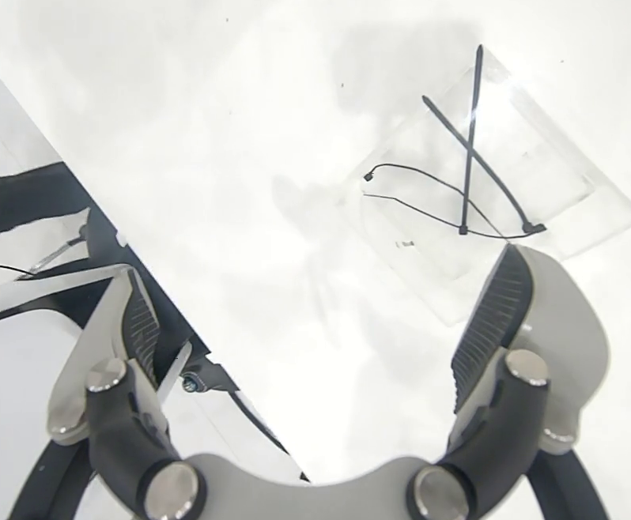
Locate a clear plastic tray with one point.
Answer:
(571, 171)

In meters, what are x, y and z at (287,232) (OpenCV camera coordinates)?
(-0.019, -0.019, 0.239)

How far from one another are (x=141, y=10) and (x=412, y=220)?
0.689 feet

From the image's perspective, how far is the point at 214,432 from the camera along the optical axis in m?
1.475

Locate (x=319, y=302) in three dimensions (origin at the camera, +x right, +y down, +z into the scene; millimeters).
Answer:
(2, 29, 254)

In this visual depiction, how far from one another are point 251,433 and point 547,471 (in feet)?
4.867

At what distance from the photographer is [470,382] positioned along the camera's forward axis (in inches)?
3.59

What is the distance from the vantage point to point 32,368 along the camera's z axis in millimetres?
292

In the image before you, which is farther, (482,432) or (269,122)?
(269,122)

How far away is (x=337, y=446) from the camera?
1.016 feet

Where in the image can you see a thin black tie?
[369,176]

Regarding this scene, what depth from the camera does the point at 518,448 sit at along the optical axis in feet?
0.220

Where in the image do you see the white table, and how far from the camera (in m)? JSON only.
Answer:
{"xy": [215, 13], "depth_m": 0.195}

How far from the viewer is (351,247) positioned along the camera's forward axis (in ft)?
0.747

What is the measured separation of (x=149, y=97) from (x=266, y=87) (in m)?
0.089

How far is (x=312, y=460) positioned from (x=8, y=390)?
255 millimetres

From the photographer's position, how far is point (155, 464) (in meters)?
0.065

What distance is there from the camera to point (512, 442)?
67mm

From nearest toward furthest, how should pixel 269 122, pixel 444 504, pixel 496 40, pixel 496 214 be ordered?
pixel 444 504
pixel 496 40
pixel 496 214
pixel 269 122

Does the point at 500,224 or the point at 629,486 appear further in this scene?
the point at 629,486
